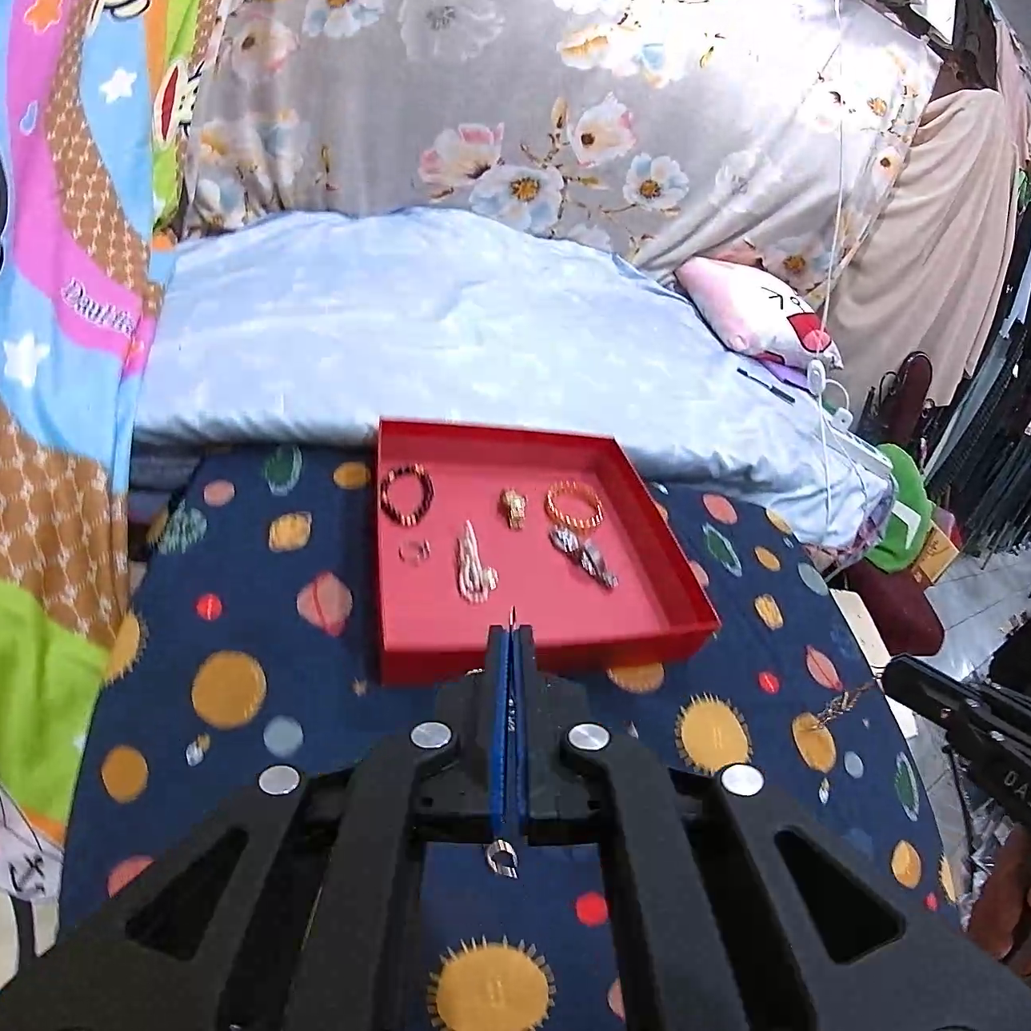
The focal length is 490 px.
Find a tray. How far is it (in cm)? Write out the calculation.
Position in the image: (659, 613)
Edge pixels: (377, 552), (677, 542)
Size in pixels = √((677 − 377)² + (552 − 542)²) = 300 px
Real size ≈ 25.0 cm
Distance = focal length × real size / size in pixels = 490 × 25.0 / 300 = 40.8 cm
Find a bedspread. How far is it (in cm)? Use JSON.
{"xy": [308, 329], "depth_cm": 54.9}
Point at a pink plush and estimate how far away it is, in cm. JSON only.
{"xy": [748, 306], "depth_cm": 97.2}
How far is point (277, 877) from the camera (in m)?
0.047
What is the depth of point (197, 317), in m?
0.514
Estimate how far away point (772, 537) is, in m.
0.542
